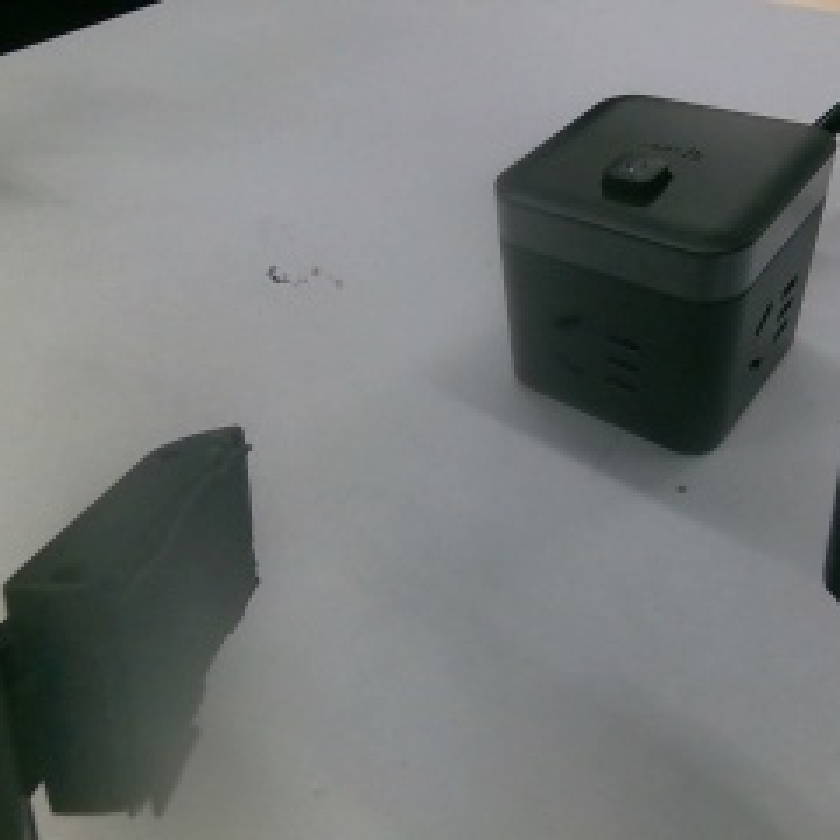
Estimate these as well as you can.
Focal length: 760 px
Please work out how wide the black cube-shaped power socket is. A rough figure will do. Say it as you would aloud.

seven centimetres

